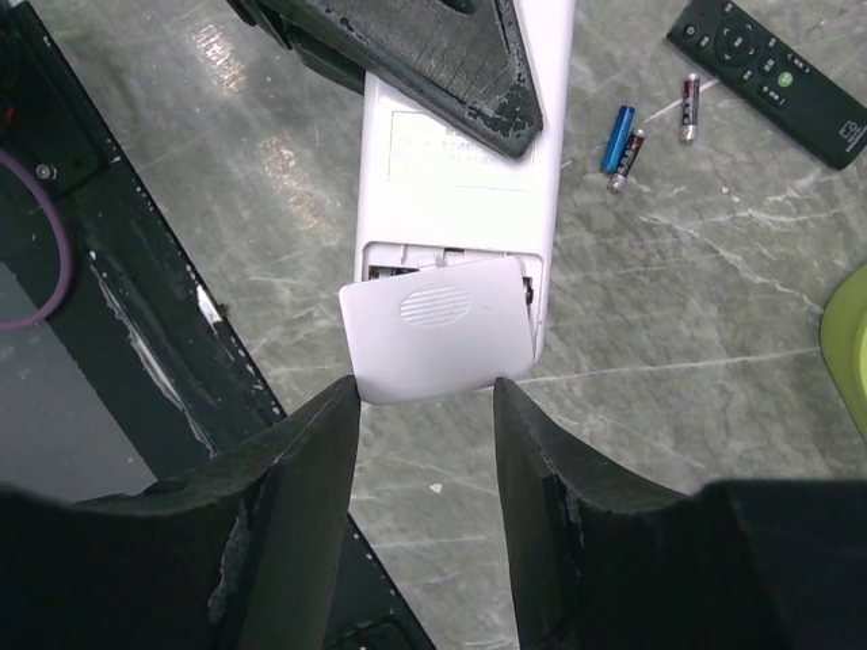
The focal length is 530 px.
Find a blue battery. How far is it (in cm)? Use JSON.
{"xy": [621, 129], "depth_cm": 35.5}
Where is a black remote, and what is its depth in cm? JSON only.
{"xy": [714, 33], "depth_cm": 33.9}
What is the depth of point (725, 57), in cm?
34.1
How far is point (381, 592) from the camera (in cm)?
43.9
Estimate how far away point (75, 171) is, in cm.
37.2
